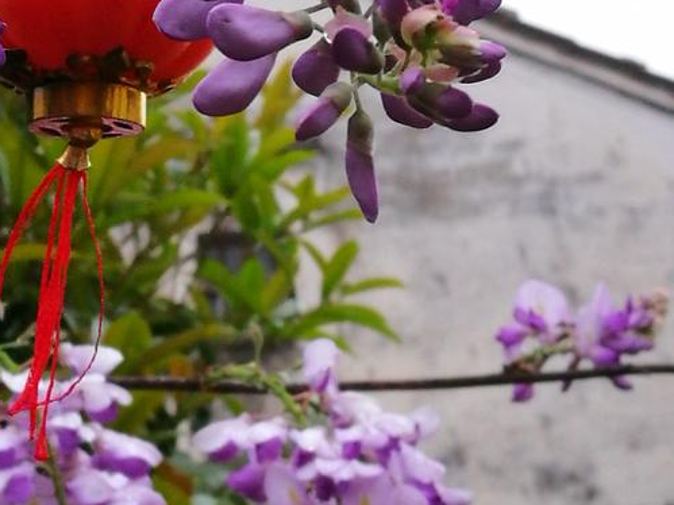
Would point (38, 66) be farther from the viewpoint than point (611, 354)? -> No
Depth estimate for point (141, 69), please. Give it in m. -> 0.385 meters
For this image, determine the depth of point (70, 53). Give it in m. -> 0.382 meters
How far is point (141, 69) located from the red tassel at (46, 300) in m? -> 0.051 meters
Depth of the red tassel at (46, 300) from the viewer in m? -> 0.374 meters
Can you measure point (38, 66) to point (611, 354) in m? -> 0.464 meters
